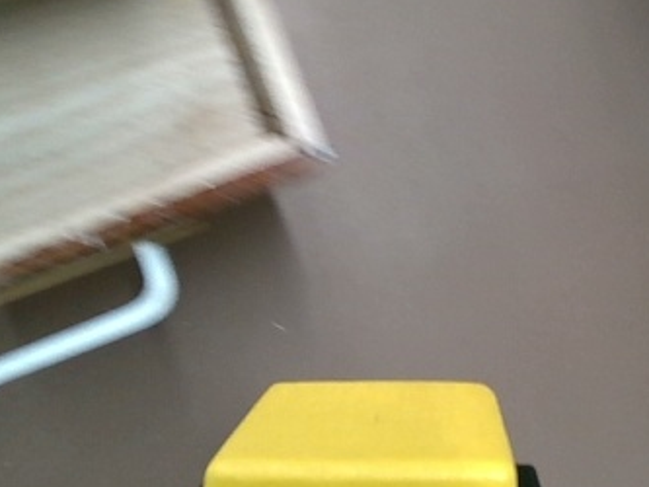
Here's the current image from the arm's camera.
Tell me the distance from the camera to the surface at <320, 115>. 48.6 cm
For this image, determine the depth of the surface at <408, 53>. 49.1 cm
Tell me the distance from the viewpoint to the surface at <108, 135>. 36.5 cm
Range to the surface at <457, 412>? 14.7 cm
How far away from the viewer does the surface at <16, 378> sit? 47.2 cm
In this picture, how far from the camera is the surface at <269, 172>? 33.9 cm
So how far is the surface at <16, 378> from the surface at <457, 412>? 38.7 cm
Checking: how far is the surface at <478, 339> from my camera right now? 48.3 cm
